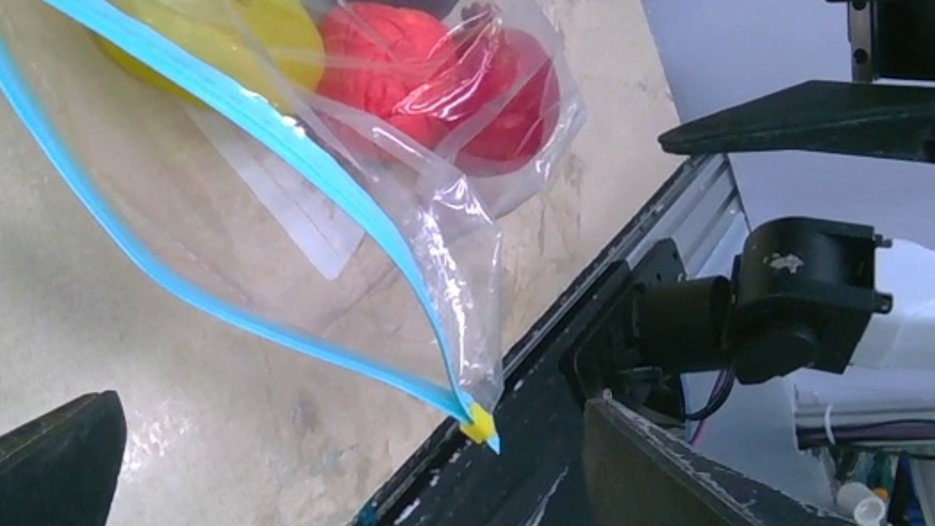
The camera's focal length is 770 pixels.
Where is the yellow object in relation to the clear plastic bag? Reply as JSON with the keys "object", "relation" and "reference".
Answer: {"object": "yellow object", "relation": "in", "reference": "clear plastic bag"}
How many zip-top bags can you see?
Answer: One bag
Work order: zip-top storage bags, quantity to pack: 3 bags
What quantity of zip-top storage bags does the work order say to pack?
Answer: 3 bags
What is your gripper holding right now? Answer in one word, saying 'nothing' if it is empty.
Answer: Nothing
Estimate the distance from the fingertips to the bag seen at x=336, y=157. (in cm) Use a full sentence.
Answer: The distance separating the bag seen at x=336, y=157 from the fingertips is 9.4cm.
